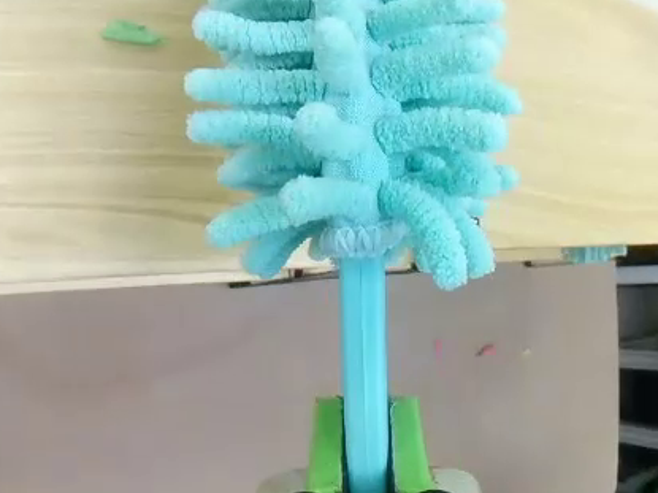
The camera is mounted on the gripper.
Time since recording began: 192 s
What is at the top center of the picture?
It is the fluffy turquoise head of a duster.
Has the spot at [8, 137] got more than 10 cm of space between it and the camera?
yes
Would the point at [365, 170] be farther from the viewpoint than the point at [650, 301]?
no
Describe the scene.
A gripper with green fingers holds a turquoise duster by its handle. The duster's fluffy head is over a light wooden surface with a small green scrap on it. Below the wood's edge is a plain brownish-grey area with a few small colored bits, and dark shelving shows at the right.
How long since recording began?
192 s
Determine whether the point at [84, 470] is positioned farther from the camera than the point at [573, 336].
no
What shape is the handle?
Long, straight and narrow
